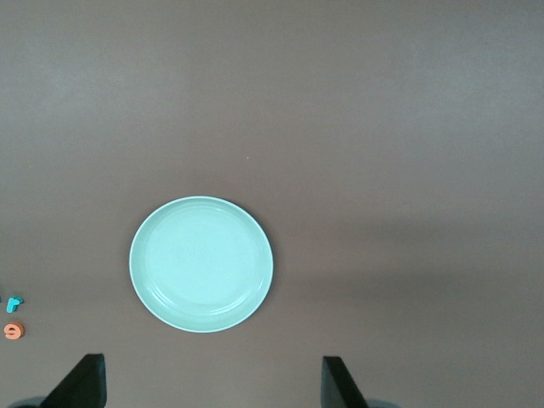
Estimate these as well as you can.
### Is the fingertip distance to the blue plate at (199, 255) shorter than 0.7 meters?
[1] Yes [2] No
[1]

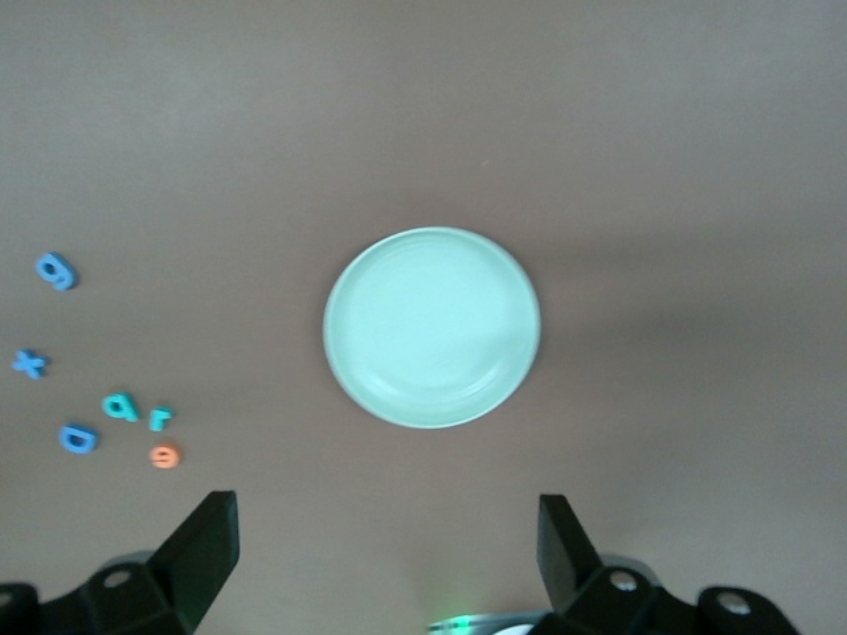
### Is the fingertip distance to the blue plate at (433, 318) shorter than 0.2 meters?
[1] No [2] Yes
[1]

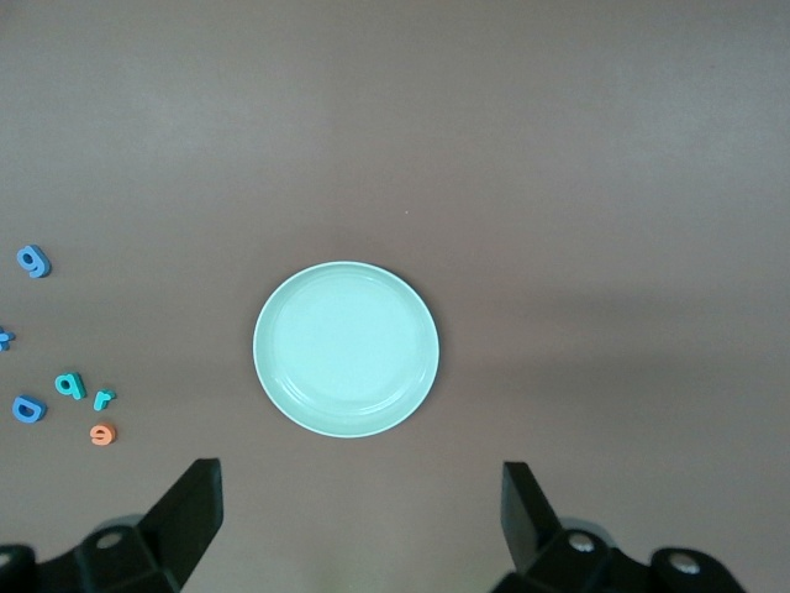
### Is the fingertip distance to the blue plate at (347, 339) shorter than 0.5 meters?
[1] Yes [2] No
[1]

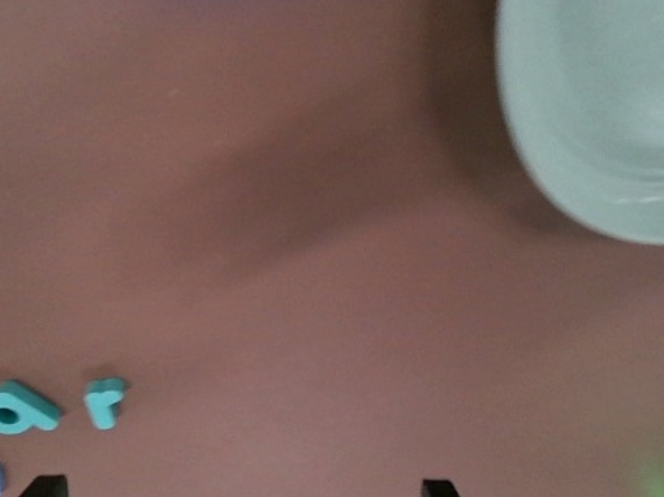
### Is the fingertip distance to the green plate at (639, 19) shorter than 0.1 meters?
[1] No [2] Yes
[1]

